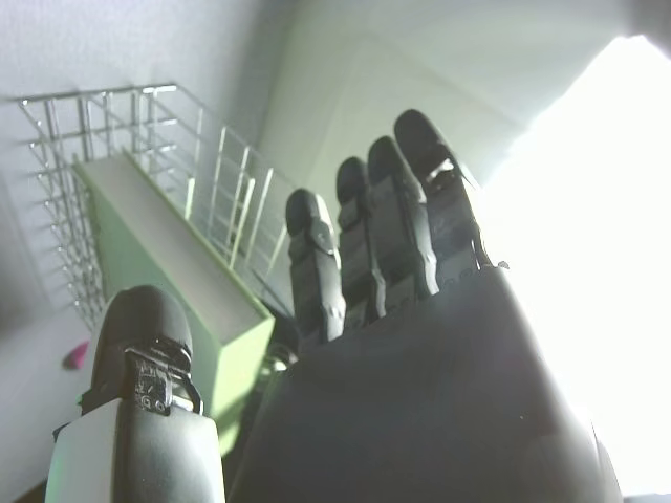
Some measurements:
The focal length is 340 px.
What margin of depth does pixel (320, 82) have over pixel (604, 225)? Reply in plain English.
Pixel (320, 82) is farther by 5.4 centimetres.
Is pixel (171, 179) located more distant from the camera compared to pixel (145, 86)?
yes
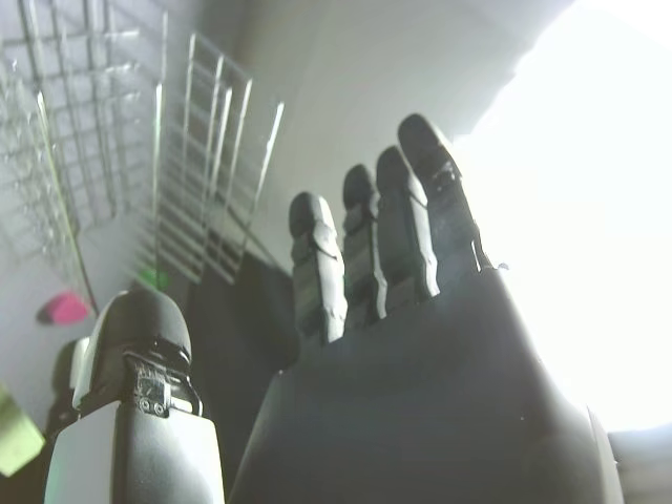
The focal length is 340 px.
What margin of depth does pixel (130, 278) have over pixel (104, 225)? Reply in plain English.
Pixel (130, 278) is farther by 10.7 centimetres.
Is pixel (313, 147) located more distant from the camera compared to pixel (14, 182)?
yes
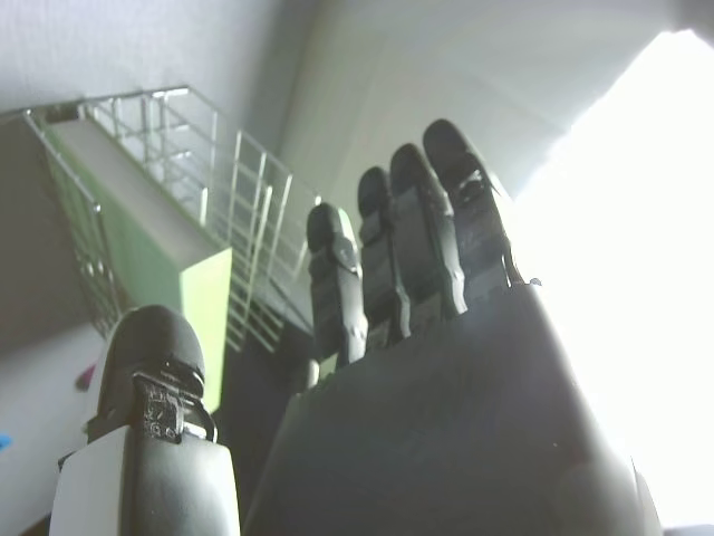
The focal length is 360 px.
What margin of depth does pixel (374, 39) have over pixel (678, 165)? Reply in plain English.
Pixel (374, 39) is farther by 6.1 centimetres.
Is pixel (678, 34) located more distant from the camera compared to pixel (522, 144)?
no
